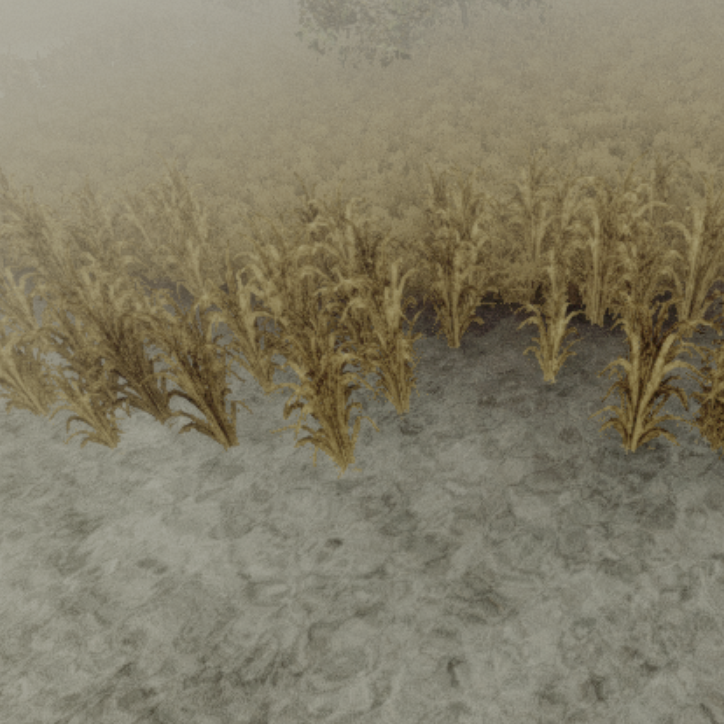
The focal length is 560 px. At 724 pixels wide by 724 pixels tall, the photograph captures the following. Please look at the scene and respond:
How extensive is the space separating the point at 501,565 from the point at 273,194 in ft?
30.2

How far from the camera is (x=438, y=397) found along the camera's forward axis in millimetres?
6786

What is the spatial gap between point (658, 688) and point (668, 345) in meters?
2.68

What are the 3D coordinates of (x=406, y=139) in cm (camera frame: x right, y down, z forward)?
(112, -518, 1326)

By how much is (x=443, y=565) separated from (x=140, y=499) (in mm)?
3521

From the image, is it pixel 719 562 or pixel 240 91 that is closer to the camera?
pixel 719 562

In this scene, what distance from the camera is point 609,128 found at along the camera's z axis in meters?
11.7

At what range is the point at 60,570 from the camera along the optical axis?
5.92 metres

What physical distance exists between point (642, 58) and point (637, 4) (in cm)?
1134

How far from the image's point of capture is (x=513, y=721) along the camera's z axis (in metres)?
3.93

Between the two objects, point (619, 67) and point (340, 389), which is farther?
point (619, 67)

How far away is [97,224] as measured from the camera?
10.8 metres

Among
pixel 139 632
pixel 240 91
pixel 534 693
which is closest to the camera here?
pixel 534 693

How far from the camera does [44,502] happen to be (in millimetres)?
6744

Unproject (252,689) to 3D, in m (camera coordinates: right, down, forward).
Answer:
(-0.86, 2.66, 4.54)

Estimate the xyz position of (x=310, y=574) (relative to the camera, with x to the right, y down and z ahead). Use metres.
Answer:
(-0.46, 2.01, 5.25)

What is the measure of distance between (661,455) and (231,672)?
4538 mm

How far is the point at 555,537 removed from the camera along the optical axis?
197 inches

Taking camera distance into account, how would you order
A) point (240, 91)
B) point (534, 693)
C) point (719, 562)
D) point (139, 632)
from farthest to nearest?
point (240, 91) > point (139, 632) > point (719, 562) > point (534, 693)

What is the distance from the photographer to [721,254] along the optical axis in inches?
230

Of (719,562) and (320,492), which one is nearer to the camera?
(719,562)

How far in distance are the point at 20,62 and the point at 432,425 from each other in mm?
30829

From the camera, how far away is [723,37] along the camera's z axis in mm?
17299
